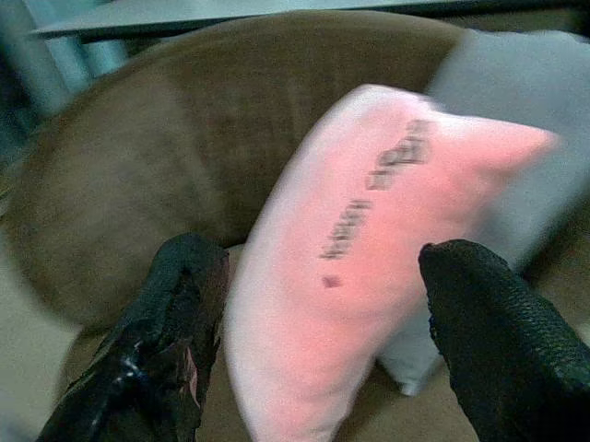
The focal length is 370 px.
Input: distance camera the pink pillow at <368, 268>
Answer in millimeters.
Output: 328
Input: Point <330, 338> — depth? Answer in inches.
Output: 13.6
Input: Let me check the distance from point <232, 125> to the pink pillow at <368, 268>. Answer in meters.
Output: 0.407
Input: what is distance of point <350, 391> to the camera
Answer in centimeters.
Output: 38.4
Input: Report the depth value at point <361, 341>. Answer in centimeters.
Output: 34.9
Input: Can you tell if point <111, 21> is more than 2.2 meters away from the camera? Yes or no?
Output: No.
